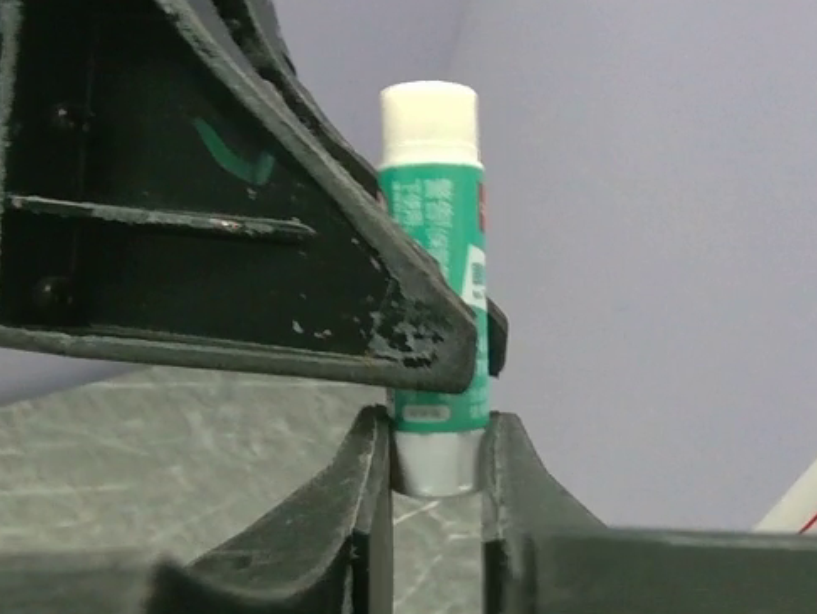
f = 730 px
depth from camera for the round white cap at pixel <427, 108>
12.9 cm
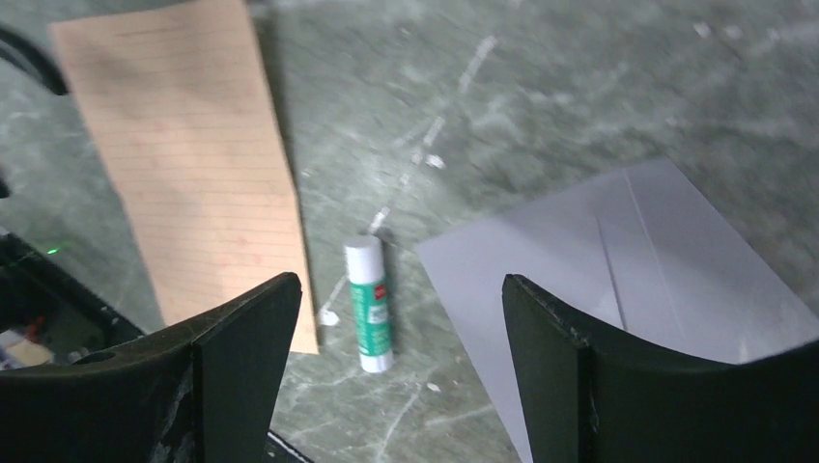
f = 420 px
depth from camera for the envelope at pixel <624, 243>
19.7 cm
